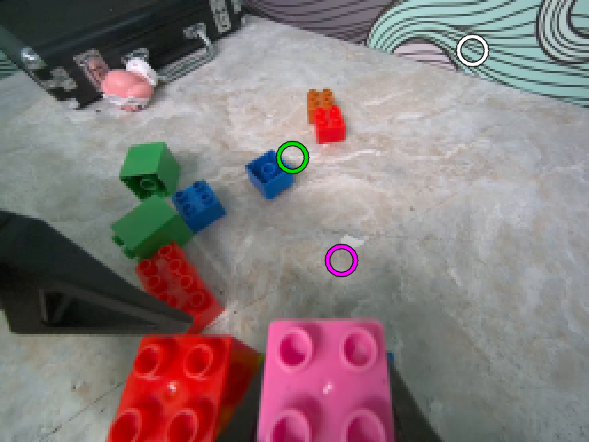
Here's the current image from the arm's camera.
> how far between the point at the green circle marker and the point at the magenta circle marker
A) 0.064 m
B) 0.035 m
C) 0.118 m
C) 0.118 m
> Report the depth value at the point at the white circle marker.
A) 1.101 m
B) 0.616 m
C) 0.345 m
C) 0.345 m
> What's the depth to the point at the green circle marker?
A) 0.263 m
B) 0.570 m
A) 0.263 m
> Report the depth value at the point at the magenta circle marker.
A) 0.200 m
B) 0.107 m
A) 0.200 m
